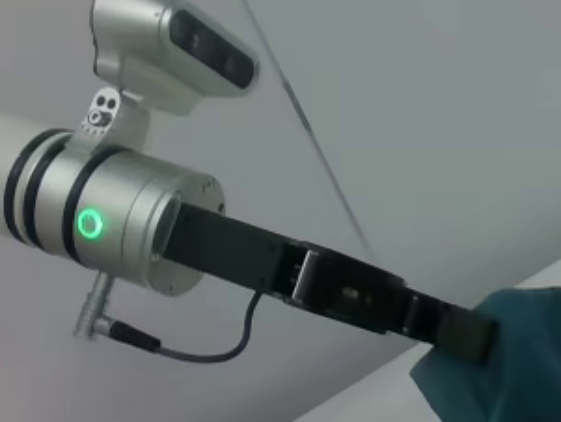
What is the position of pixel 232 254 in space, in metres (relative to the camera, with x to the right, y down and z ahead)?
(-0.022, 0.020, 0.520)

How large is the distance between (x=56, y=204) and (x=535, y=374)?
234mm

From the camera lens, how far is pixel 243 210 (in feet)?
3.02

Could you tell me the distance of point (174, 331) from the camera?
92.1 centimetres

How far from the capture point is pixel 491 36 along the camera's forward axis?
93.7 centimetres

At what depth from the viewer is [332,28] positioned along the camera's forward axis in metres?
0.91

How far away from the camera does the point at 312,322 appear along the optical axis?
3.076 ft

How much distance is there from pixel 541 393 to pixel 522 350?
0.02 m

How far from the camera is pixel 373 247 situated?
37.25 inches

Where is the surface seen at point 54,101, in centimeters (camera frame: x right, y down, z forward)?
(-17.2, -8.4, 87.7)

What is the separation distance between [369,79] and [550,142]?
0.558 ft

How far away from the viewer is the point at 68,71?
87.6cm

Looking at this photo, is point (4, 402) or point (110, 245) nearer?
point (110, 245)

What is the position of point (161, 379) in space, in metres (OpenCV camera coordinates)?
(-0.095, 0.135, 0.921)

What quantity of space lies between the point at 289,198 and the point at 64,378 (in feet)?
0.74

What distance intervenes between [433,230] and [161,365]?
250 mm

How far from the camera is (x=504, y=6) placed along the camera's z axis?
935 millimetres

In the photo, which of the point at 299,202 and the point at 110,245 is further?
the point at 299,202

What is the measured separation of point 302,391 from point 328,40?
29.0cm

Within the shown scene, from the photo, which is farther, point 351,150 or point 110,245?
point 351,150

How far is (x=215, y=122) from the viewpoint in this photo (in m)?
0.91
